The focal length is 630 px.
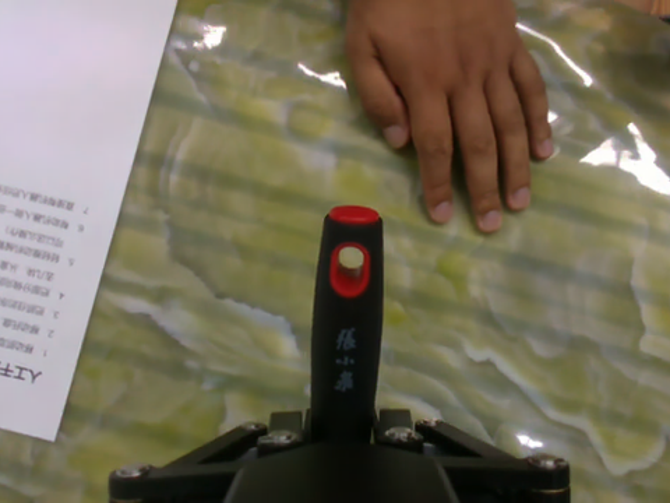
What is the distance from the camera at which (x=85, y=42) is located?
403 millimetres

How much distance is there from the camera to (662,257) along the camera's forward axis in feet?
1.328

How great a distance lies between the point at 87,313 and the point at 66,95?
137mm

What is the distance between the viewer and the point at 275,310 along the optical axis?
39.4 centimetres

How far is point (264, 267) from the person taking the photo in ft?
1.300

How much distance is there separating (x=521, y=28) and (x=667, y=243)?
6.70 inches

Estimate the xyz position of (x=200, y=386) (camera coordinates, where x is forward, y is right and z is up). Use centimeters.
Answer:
(38.9, -8.2, -8.2)

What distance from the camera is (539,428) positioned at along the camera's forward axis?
0.393m

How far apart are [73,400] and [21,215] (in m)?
0.117

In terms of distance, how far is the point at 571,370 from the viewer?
1.302 feet

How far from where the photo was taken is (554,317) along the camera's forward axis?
1.311 ft

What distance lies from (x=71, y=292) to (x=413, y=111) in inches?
9.25

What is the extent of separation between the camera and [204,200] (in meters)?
0.399

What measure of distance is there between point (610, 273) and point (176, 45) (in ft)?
1.031

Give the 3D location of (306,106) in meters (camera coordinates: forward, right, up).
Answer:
(0.405, -0.018, 0.093)

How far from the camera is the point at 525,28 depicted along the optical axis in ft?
1.358

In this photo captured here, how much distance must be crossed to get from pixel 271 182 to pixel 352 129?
62 mm

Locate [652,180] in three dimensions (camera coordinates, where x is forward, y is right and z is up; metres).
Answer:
(0.409, 0.208, 0.046)
